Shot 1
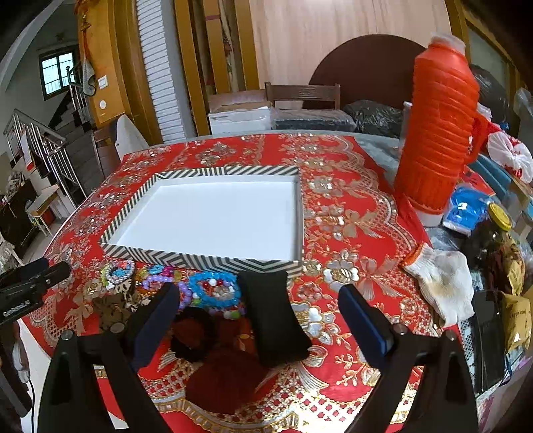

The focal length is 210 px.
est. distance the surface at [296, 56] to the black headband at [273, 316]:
130.1 centimeters
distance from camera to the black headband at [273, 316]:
18.7 centimeters
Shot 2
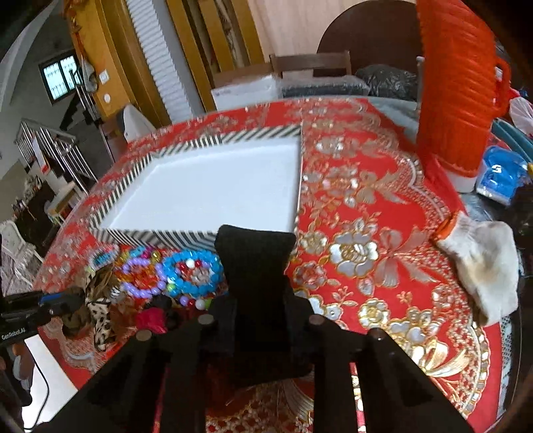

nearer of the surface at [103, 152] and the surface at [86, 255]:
the surface at [86, 255]
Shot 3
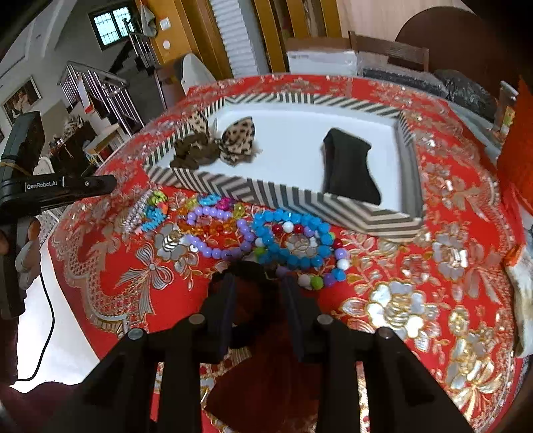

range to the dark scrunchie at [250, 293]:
13.0 centimeters
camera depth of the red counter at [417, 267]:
12.8 centimeters
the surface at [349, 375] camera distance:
4.6 centimeters
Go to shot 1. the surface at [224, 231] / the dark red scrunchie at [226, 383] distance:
21.9 centimeters
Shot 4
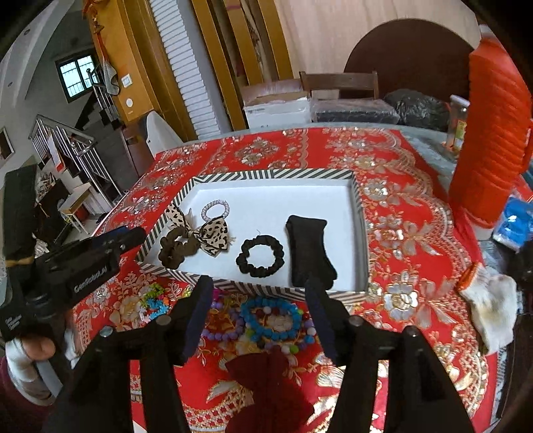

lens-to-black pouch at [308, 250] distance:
22.2 centimeters
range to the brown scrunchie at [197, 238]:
30.5 centimeters
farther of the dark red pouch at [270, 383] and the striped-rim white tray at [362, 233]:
the striped-rim white tray
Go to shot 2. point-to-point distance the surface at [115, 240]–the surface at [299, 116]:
45.8 centimeters
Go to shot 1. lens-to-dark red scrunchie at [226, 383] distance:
14.5 centimeters
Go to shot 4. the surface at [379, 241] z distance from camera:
25.0 centimeters
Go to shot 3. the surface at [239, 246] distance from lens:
17.2 centimeters
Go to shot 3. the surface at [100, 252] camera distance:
21.8 centimeters
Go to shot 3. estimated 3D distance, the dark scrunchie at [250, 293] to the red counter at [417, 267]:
13.7 centimeters
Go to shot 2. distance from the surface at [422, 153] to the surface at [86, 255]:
57.5 centimeters
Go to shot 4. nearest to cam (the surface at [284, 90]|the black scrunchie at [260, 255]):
the black scrunchie at [260, 255]
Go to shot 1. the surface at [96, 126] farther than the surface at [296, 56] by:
18.0 centimeters
